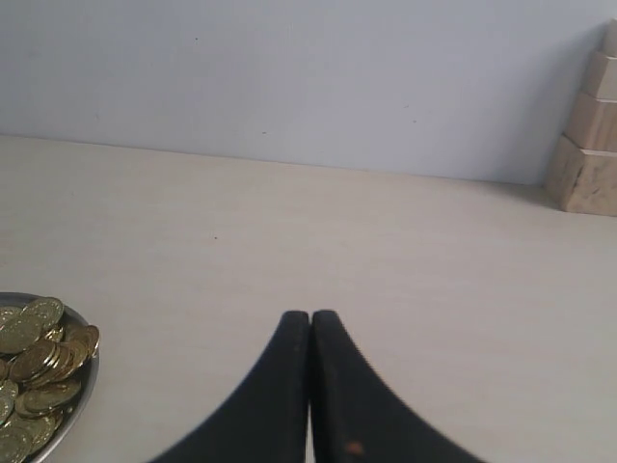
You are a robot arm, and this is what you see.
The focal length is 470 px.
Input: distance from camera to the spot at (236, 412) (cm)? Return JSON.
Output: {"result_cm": 7.3}
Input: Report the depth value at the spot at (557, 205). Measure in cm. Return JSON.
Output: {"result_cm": 61.1}
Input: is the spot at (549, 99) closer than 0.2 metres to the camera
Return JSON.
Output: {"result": false}
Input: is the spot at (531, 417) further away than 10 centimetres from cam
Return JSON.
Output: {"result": true}
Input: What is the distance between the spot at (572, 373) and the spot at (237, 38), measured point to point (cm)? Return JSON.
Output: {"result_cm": 49.3}
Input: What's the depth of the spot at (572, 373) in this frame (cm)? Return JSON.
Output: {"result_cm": 36.8}
